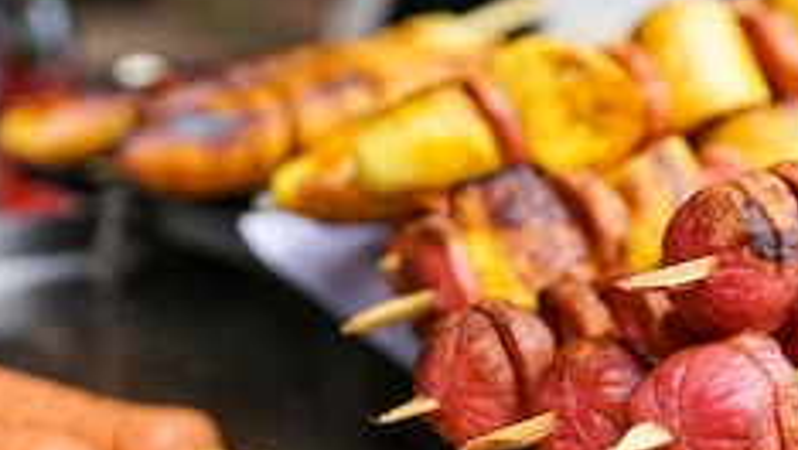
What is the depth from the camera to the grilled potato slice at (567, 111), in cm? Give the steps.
Opposite edges: (485, 65), (649, 135)
Physical size across the view ≈ 4.6 cm
Apparent size = √((649 − 485)² + (135 − 65)²) = 178 px
Focal length ≈ 2430 px
Depth = focal length × physical size ÷ apparent size = 2430 × 4.6 ÷ 178 = 62.8 cm
